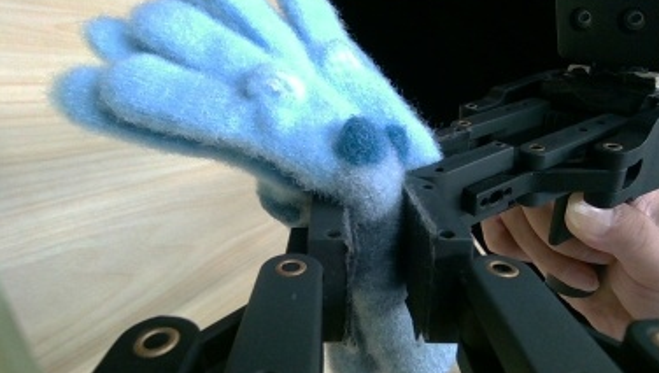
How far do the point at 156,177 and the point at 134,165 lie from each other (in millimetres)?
16

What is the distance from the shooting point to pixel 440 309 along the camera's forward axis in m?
0.070

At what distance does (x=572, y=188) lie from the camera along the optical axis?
0.118 metres

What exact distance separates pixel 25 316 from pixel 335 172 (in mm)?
176

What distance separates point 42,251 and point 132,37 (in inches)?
6.26

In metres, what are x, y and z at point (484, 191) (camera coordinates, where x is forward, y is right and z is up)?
(0.105, 0.043, -0.001)

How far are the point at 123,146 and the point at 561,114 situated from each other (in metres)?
0.252

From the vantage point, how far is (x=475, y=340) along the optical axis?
61 mm

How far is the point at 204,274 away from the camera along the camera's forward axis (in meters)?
0.243

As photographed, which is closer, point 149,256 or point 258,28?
point 258,28

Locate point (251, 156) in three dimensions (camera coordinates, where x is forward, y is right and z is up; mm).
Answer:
(87, -18, 7)

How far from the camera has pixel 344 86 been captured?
0.098 meters

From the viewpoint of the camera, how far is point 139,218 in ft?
0.769

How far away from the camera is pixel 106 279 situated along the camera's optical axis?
204 millimetres

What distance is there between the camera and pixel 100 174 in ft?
0.766

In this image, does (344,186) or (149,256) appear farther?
(149,256)

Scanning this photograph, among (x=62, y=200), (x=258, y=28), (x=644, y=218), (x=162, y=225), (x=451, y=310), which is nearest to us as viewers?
(x=451, y=310)

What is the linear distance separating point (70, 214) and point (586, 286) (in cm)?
26.8

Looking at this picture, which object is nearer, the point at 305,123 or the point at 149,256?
the point at 305,123

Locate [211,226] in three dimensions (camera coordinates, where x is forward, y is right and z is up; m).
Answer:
(0.266, -0.082, -0.028)

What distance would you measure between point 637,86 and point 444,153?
0.251ft

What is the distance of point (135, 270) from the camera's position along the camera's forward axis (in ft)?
0.710

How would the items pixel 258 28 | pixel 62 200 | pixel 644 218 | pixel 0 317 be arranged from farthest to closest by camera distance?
pixel 62 200, pixel 0 317, pixel 644 218, pixel 258 28
